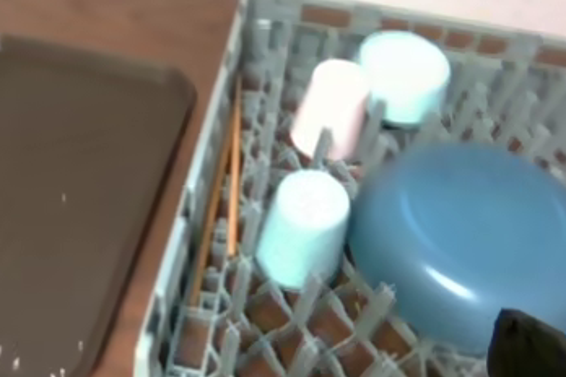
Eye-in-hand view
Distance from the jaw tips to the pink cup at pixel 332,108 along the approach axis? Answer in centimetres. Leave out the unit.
41.8
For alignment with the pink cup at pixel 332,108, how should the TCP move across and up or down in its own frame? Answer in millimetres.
105 to the right / 93 down
